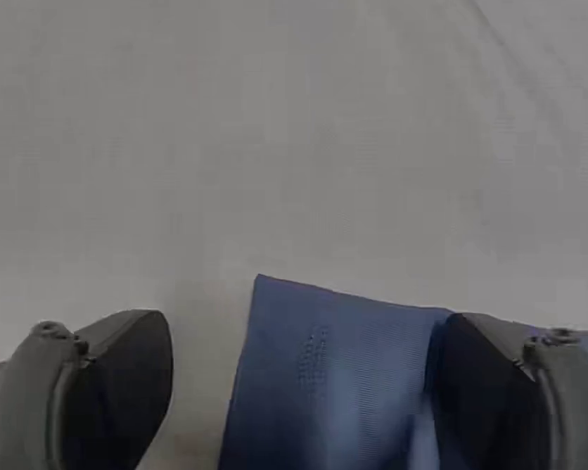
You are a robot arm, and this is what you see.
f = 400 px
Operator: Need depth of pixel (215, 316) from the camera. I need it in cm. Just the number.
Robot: 11.5
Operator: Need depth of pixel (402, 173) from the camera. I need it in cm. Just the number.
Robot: 13.0
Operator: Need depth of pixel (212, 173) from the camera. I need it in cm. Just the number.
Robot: 12.6
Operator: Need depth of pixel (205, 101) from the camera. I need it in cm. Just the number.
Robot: 13.4
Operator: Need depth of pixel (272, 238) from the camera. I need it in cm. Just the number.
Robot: 12.1
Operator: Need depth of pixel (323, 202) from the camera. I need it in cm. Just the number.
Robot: 12.6
